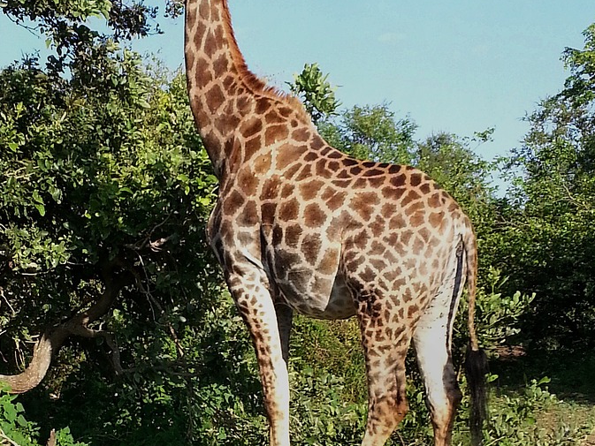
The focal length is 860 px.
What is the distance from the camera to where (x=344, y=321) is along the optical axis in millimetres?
11024

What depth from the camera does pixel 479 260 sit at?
1561 centimetres

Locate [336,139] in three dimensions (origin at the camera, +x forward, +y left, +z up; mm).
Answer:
(19764, -864, 1915)

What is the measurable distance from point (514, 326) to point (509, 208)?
93.9 inches

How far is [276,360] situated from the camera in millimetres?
6356

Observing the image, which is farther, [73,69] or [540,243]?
[540,243]

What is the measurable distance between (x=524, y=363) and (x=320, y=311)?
10.4 metres

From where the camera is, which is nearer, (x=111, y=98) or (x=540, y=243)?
(x=111, y=98)

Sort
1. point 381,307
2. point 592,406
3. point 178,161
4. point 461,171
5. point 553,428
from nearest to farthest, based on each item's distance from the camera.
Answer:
1. point 381,307
2. point 178,161
3. point 553,428
4. point 592,406
5. point 461,171

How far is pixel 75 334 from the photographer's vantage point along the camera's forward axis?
8.12 metres

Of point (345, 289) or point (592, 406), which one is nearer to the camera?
point (345, 289)

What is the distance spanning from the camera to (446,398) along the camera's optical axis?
6403 millimetres

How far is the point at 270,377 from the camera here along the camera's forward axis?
634 centimetres

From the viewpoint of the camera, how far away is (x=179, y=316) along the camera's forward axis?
785 centimetres

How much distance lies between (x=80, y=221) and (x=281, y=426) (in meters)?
2.79

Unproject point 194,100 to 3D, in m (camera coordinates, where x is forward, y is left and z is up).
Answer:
(6.83, 0.83, 0.99)

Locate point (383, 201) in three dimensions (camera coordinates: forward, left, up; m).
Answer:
(6.11, -0.59, 0.15)

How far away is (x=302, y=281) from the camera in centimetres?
624

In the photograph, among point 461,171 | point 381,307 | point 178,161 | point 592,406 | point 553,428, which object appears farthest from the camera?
point 461,171

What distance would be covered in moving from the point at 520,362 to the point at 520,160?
556cm

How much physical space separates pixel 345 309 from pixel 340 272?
0.34 m

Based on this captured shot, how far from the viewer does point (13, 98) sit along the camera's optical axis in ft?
26.2

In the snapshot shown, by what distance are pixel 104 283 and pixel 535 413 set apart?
4570 mm
